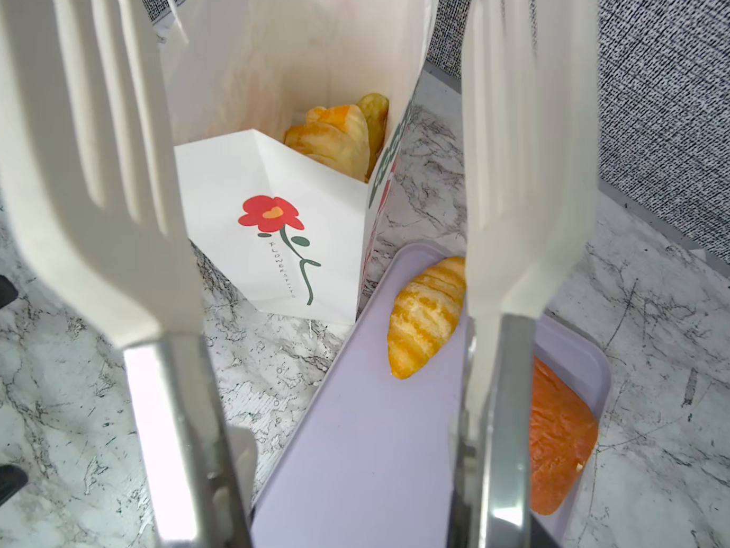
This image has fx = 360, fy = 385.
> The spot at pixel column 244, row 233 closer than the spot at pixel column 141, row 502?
Yes.
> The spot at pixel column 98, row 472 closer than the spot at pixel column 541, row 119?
No.
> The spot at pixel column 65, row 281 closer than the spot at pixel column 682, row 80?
Yes.
